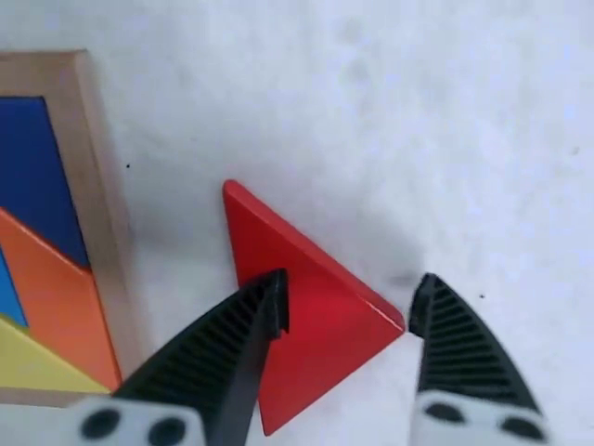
<question>Depth to the spot at [420, 25], please. (Unit: cm)</question>
<answer>The spot at [420, 25] sits about 9.5 centimetres away.</answer>
<question>Camera distance of the spot at [346, 353]? (Unit: cm)</question>
<answer>14.2 centimetres.</answer>
<question>What's the distance from my viewpoint to the red triangle at [297, 326]? (Unit: cm)</question>
<answer>Depth: 13.9 centimetres.</answer>
